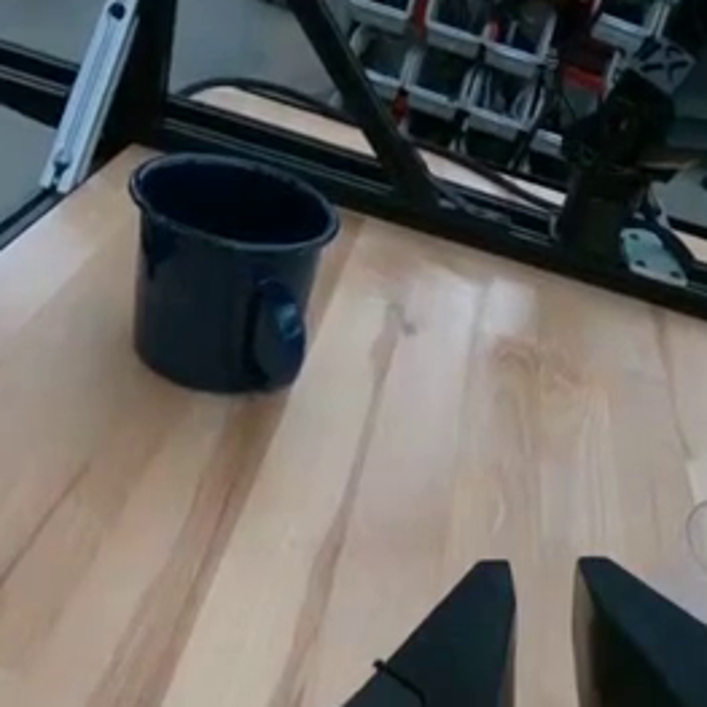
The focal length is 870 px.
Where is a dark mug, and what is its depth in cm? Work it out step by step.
Pixel: (240, 356)
Edges: (235, 159), (235, 391)
Size in pixels = 391 - 159 = 232 px
True size ~ 12.4 cm
Depth = focal length * true size / size in pixels = 870 * 12.4 / 232 = 46.5 cm
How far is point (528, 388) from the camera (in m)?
0.539
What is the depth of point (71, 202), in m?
0.553
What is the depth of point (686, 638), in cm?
8.0
